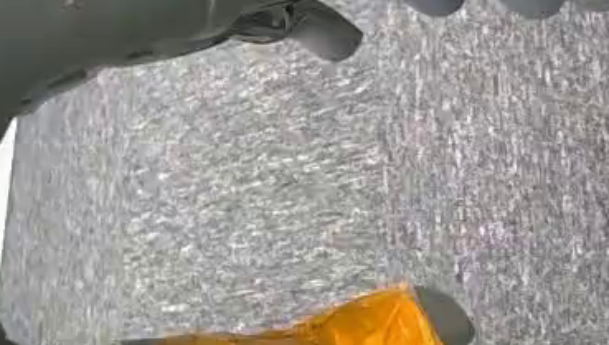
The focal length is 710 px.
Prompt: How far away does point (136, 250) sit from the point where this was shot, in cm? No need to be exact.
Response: 61

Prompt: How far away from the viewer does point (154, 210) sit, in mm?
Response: 594

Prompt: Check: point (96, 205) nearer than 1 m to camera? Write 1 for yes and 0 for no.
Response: 1

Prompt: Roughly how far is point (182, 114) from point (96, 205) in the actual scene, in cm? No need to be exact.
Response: 13

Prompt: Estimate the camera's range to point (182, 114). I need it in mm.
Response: 582

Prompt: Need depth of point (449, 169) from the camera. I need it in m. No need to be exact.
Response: 0.40

